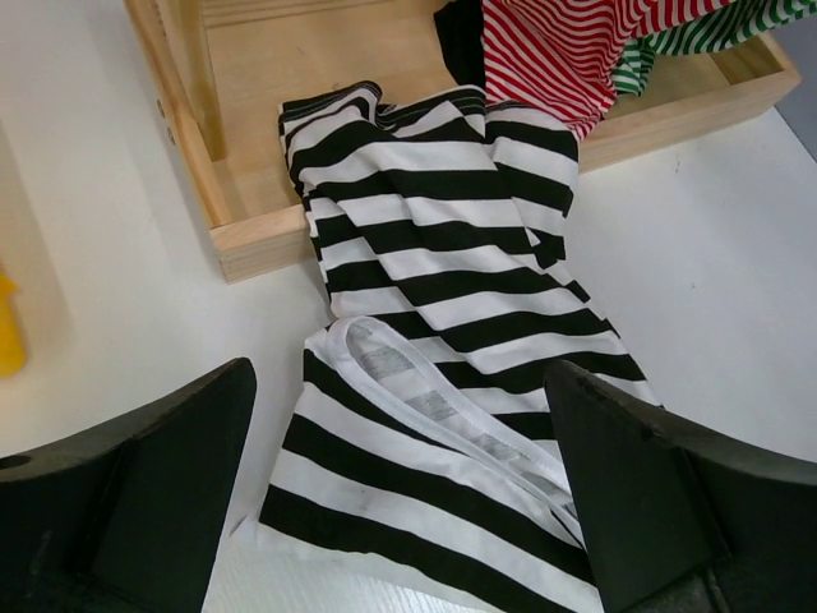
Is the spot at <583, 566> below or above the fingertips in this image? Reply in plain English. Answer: In the image, the spot at <583, 566> is below the fingertips.
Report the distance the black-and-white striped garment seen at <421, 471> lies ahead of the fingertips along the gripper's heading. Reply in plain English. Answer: The black-and-white striped garment seen at <421, 471>: 1.7in.
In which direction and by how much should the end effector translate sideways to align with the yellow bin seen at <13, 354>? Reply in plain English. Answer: It comes to 9.0in to the left.
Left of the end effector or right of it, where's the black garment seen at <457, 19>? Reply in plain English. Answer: Hmm, right.
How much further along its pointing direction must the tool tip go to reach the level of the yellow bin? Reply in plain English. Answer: 3.2in.
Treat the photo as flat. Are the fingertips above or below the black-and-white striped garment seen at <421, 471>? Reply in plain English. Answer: In the photo, the fingertips are above the black-and-white striped garment seen at <421, 471>.
